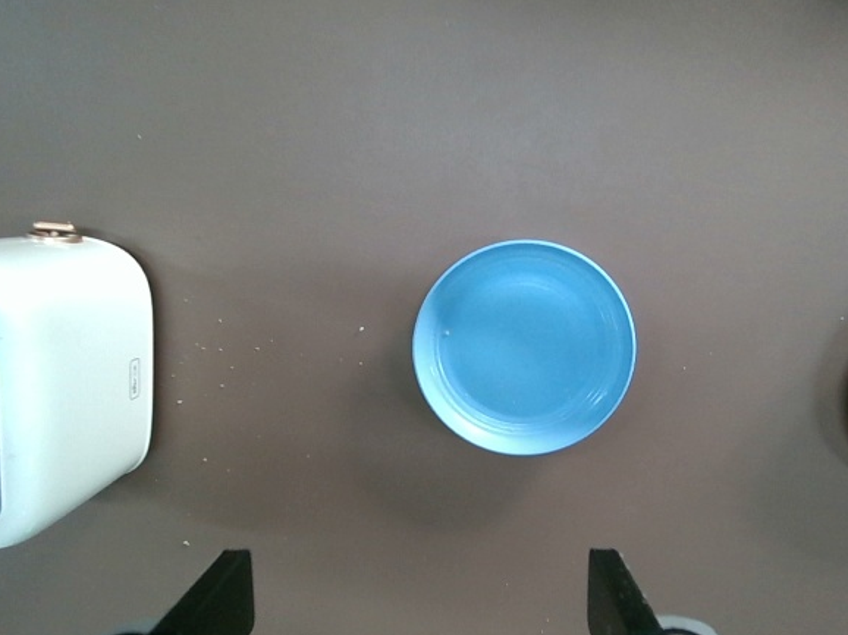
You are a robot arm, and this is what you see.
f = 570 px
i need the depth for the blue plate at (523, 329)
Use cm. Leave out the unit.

52.3

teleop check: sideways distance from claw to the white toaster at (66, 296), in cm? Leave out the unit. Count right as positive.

-28.1

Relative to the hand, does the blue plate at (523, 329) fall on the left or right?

right

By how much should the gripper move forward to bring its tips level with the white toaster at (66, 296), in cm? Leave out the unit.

26.1

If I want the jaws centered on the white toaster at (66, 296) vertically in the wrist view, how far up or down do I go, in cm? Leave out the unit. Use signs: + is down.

-7.6

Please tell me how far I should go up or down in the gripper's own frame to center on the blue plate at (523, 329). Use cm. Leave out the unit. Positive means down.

-4.6

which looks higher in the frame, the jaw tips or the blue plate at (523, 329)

the blue plate at (523, 329)

